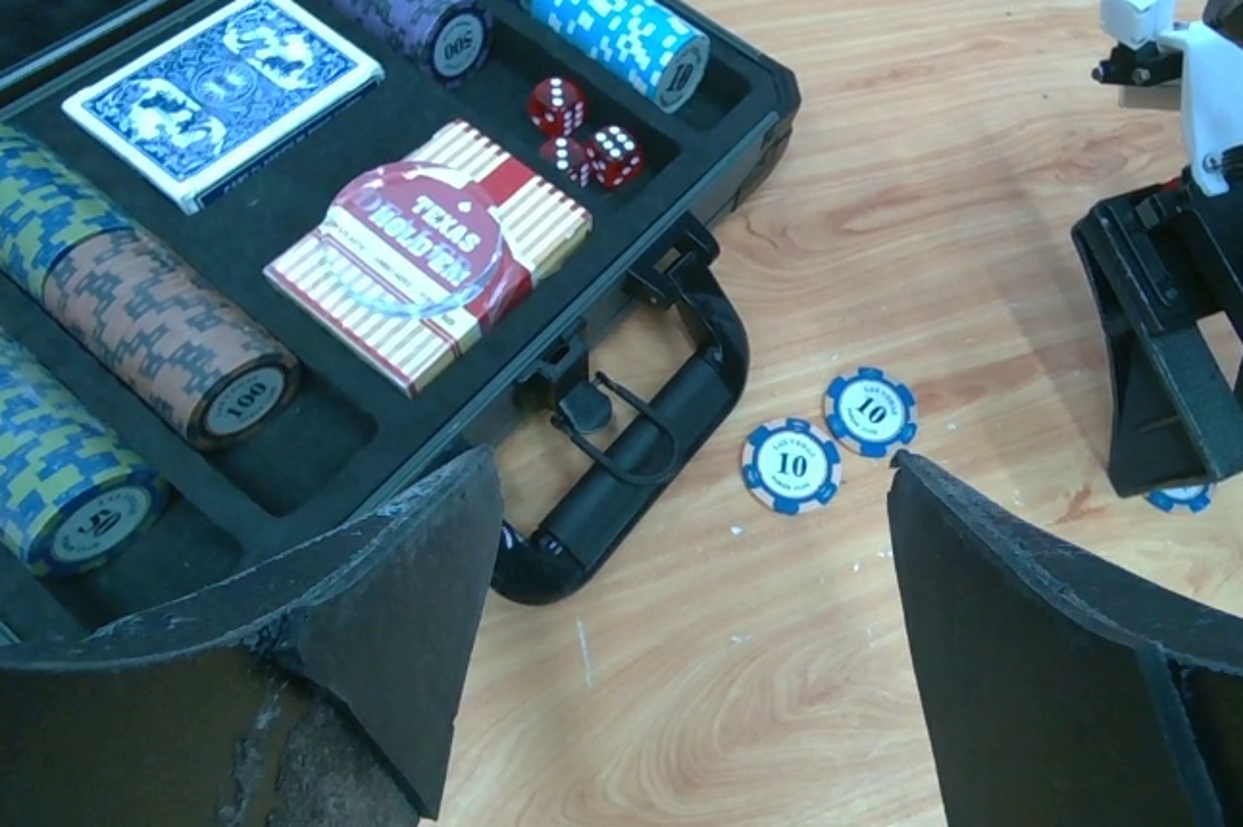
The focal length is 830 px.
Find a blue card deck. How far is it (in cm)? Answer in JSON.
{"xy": [253, 75], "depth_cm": 30.7}
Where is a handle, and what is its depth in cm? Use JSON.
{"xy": [553, 558], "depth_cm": 27.8}
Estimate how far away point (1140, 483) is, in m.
0.325
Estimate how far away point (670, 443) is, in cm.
30.1
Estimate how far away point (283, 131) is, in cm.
29.8
